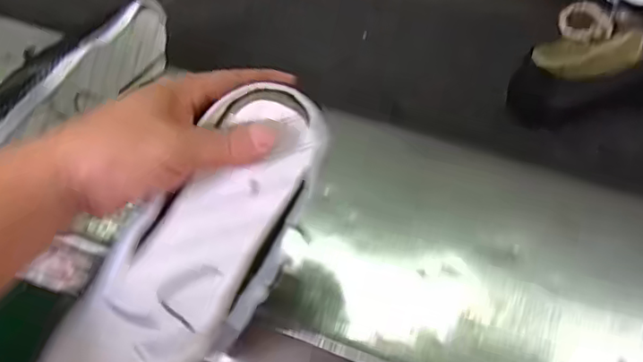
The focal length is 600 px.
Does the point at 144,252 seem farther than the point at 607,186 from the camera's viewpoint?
No

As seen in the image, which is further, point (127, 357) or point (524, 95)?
point (524, 95)

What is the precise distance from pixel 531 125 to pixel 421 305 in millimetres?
260

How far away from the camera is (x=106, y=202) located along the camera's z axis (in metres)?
0.33

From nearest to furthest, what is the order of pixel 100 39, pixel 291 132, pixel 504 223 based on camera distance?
1. pixel 291 132
2. pixel 504 223
3. pixel 100 39

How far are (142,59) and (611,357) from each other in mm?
497

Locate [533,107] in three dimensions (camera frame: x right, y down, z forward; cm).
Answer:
(21.3, -7.4, 59.8)

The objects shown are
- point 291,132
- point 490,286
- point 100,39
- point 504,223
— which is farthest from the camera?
point 100,39

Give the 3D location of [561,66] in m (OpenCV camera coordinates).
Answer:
(0.234, -0.111, 0.578)

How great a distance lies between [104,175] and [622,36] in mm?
491

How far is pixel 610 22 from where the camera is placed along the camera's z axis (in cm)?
56.0

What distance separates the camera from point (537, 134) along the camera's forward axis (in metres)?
0.60

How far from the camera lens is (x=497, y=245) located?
47.0cm

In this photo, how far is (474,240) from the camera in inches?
18.70

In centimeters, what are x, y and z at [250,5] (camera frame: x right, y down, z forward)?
(-10.0, -24.9, 84.7)

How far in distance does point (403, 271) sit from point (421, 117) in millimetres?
221

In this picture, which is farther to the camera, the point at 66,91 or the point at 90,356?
the point at 66,91

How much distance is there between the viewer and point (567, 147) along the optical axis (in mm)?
578

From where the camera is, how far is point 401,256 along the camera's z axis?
0.47 metres

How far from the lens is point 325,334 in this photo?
0.42 meters

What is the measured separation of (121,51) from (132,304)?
314 mm

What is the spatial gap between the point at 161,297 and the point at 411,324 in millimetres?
173

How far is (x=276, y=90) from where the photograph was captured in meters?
0.35
